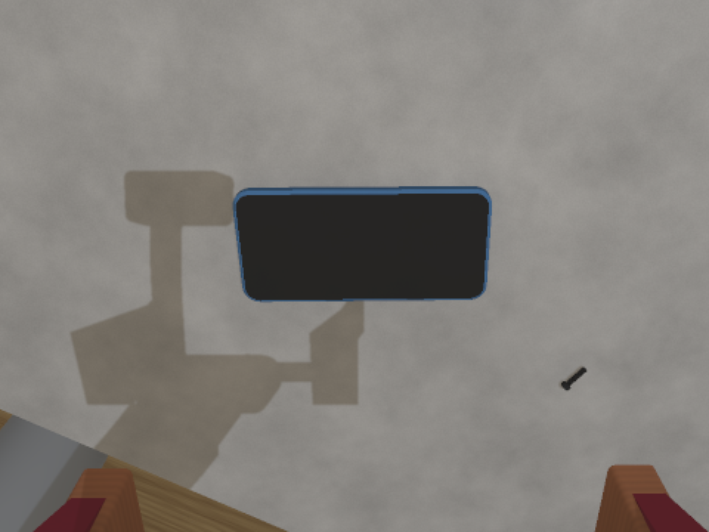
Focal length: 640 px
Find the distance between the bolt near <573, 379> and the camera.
That's 39.9 cm.
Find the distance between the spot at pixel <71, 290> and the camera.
That's 39.1 cm.
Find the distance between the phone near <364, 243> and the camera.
That's 36.0 cm.
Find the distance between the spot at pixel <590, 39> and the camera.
That's 31.4 cm.
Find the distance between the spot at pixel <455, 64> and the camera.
That's 32.3 cm.
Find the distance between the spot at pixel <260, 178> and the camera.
That's 35.5 cm.
